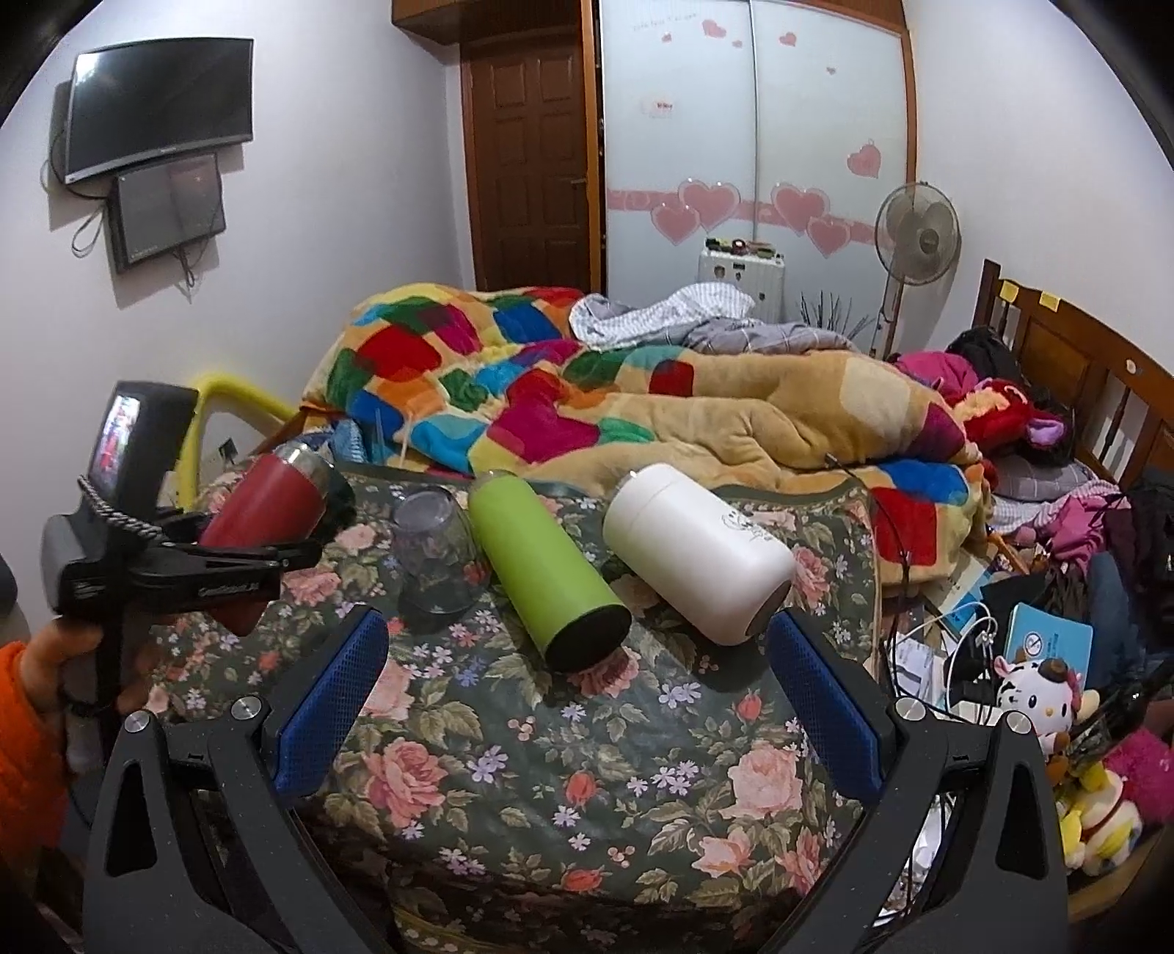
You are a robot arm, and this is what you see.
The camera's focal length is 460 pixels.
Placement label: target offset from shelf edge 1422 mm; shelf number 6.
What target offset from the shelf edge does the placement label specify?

The label specifies a target offset of 1422 mm from the shelf edge.

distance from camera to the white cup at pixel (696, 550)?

about 11.4 inches

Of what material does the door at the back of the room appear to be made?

The door appears to be made of wood.

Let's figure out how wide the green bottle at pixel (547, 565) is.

about 2.5 inches

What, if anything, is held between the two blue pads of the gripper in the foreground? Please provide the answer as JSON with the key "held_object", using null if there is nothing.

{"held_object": null}

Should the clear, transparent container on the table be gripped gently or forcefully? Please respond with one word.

Gently

